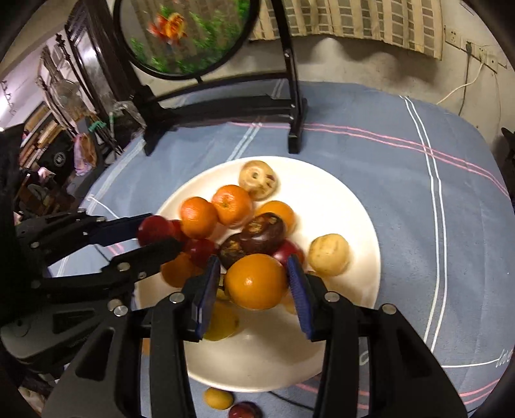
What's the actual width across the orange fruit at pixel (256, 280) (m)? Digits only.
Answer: 0.036
